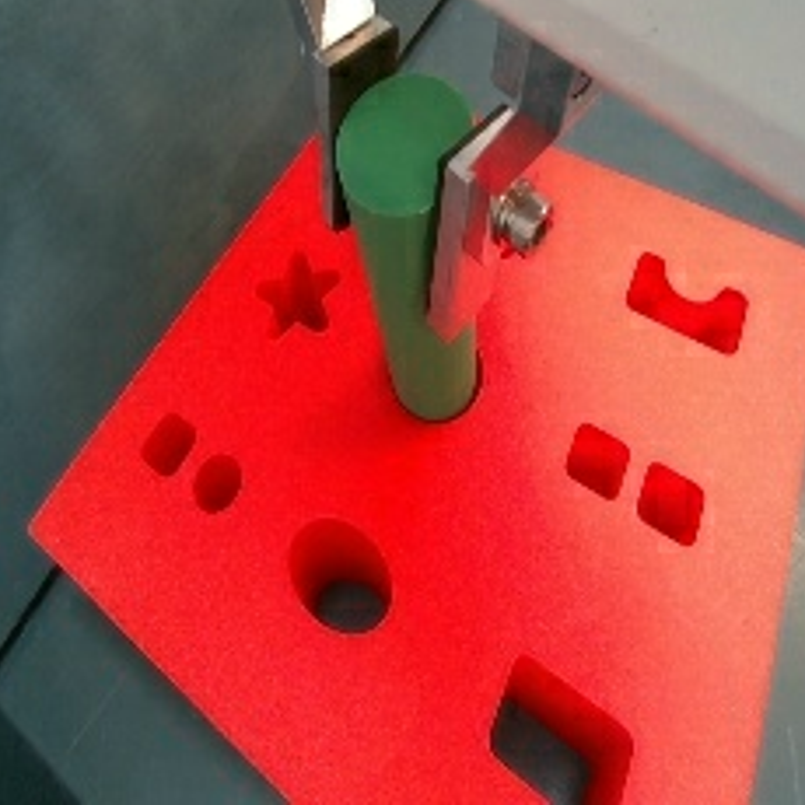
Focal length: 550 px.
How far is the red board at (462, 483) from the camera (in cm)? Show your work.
Actual size ≈ 24.6 cm
Opposite edges: (102, 426), (790, 536)
Size in pixels = √((790 - 102)² + (536 - 426)²) = 697 px
Distance from the camera = focal length × actual size / size in pixels = 550 × 24.6 / 697 = 19.4 cm
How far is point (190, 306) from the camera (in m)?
0.241
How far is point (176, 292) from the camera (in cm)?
28.0
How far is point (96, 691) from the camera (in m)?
0.221
